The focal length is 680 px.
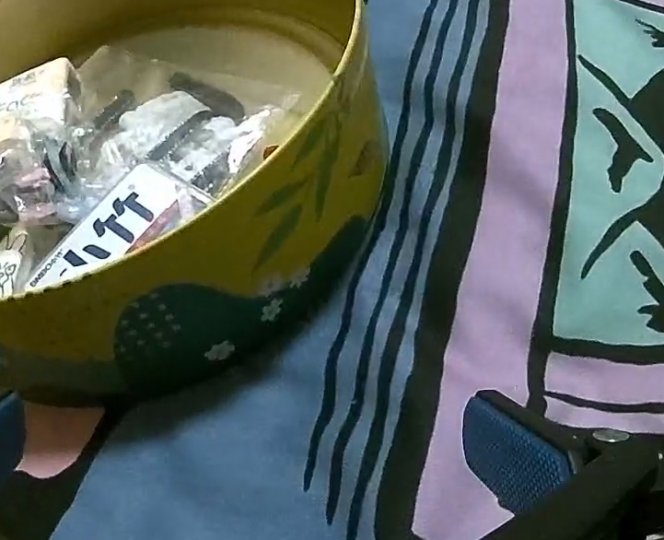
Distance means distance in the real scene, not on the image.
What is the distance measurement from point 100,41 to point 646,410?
377mm

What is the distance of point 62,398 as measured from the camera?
269mm

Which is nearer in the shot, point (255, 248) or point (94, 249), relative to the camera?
point (255, 248)

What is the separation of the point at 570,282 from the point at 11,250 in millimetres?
240

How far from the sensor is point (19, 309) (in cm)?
21.3

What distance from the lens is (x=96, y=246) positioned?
27.0cm

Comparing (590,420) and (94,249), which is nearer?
(590,420)

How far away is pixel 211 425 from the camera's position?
0.261m

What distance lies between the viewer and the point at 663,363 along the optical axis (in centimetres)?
23.5

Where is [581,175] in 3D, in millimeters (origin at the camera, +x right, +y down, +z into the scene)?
(108, -39, 282)

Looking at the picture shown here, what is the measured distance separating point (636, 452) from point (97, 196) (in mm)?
256

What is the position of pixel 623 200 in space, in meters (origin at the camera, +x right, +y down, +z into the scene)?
(0.124, -0.028, 0.272)

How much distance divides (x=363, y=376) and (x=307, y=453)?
0.115ft

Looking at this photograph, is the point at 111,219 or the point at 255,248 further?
the point at 111,219

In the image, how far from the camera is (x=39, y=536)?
9.51 inches

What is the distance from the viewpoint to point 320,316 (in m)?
0.274

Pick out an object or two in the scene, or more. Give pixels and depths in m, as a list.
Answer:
- patterned bedspread [573, 108]: 0.303 m

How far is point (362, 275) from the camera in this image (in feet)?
0.922
